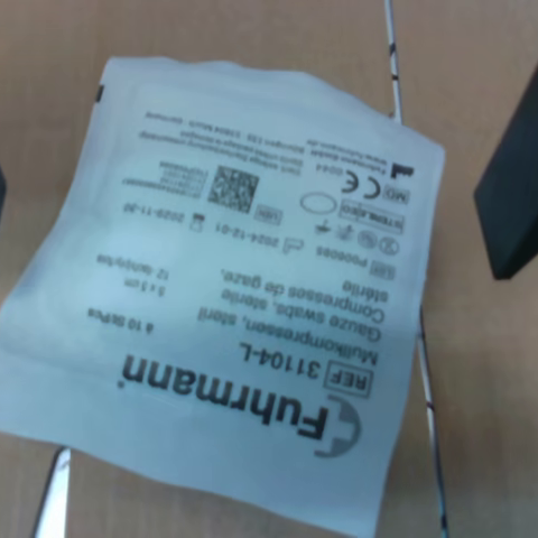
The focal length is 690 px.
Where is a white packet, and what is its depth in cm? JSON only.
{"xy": [207, 324], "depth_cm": 11.7}
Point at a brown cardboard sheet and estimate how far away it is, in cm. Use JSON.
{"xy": [469, 53], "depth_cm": 17.7}
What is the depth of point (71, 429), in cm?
12.1
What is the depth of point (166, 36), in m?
0.183
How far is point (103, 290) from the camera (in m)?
0.121
